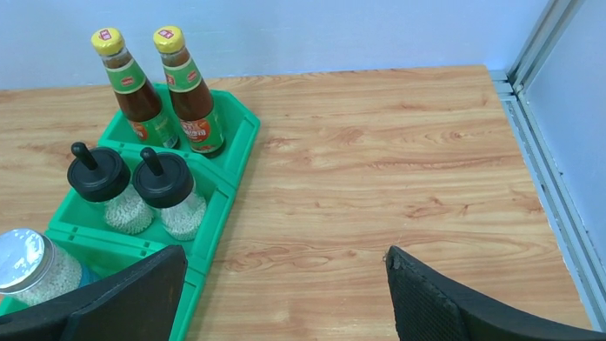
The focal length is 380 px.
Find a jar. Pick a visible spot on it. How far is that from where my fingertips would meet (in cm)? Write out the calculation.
Where the fingertips would meet: at (281, 255), depth ≈ 14.9 cm
Jar: at (29, 270), depth ≈ 31.7 cm
Ahead = object depth - fingertip depth = 31.7 - 14.9 = 16.8 cm
Right of the fingertips ≈ -22.2 cm
Down from the fingertips ≈ 3.5 cm
Straight-line distance = sqrt(ahead^2 + right^2 + down^2) = sqrt(16.8^2 + (-22.2)^2 + 3.5^2) = 28.1 cm
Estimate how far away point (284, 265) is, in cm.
47.1
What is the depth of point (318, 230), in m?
0.492
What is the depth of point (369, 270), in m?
0.463
